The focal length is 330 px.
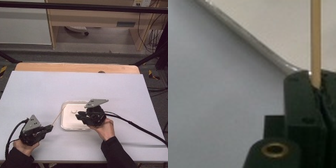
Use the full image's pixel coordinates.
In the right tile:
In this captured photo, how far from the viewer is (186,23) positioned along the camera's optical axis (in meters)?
0.21

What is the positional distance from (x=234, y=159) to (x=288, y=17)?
10.0 cm

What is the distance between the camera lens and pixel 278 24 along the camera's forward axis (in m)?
0.20

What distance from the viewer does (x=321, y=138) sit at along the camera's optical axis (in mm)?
77

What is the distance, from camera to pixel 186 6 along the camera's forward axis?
0.712 ft

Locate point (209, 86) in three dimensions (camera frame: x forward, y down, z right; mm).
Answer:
(179, 1, -23)

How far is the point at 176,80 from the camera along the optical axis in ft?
0.60

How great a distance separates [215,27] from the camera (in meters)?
0.20

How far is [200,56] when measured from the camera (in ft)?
0.63

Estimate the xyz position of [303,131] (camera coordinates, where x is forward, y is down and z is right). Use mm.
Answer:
(76, 11, 12)

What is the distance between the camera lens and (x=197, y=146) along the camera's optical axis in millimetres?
159

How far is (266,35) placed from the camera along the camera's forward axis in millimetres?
199

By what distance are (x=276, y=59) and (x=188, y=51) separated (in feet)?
0.19

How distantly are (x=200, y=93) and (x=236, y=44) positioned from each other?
0.132 ft

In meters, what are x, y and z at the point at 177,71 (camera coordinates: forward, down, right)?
(0.185, -0.007, -0.041)
